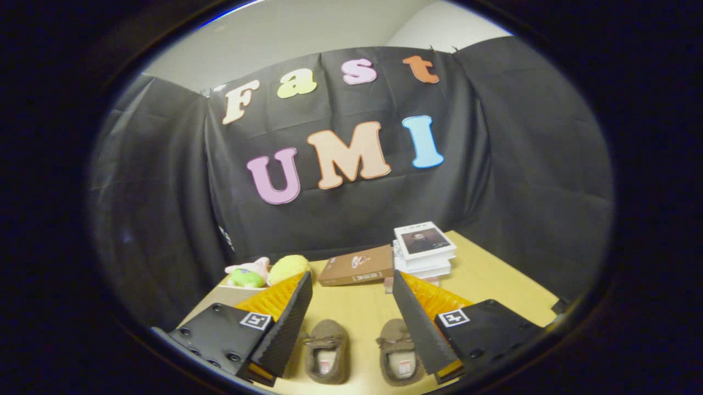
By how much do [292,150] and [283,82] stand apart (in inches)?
22.41

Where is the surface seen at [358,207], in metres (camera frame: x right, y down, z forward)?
(0.016, 0.018, 0.907)

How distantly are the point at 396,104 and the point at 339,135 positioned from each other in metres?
0.37

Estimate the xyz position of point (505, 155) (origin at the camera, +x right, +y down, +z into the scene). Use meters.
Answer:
(0.806, -0.304, 0.690)

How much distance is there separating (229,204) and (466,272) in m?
1.24

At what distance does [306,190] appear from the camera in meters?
0.90

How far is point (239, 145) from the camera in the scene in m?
0.87

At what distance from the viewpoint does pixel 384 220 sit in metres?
0.91

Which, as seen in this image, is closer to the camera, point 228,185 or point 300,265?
point 300,265

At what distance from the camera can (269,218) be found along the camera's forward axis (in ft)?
3.06

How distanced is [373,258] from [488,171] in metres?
0.84

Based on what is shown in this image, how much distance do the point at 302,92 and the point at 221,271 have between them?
4.295 ft

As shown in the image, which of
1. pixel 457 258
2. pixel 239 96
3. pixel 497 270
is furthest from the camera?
pixel 239 96

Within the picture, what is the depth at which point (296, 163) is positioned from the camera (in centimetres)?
88.4

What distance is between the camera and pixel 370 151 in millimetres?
864

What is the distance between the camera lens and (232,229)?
0.91 meters

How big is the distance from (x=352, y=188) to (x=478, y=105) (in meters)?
0.96

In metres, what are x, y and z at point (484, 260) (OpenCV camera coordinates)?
(0.473, 0.235, 0.508)

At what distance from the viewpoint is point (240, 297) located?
1.105 feet

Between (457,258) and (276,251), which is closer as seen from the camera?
(457,258)

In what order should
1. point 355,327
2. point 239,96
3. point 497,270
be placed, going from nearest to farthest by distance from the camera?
point 355,327 → point 497,270 → point 239,96

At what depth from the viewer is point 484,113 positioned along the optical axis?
71.7 cm

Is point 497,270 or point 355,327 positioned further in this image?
point 497,270
